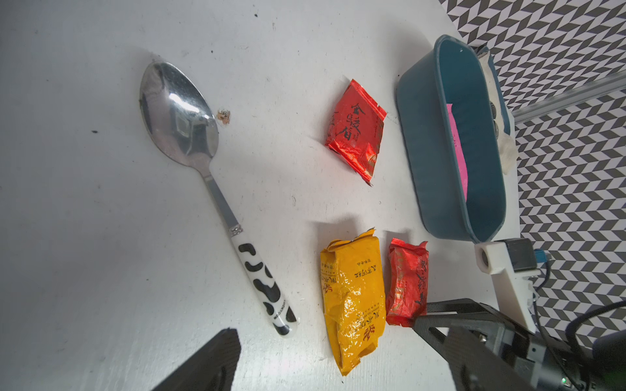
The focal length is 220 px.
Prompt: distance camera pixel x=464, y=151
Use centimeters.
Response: Its depth is about 37.7 cm.

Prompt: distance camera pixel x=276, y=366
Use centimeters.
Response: Its depth is about 16.2 cm.

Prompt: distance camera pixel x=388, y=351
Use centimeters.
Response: Its depth is about 24.4 cm.

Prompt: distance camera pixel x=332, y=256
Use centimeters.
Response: Its depth is about 18.4 cm.

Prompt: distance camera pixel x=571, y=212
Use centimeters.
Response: Its depth is about 61.5 cm.

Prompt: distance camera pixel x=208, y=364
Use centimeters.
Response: Its depth is about 7.6 cm.

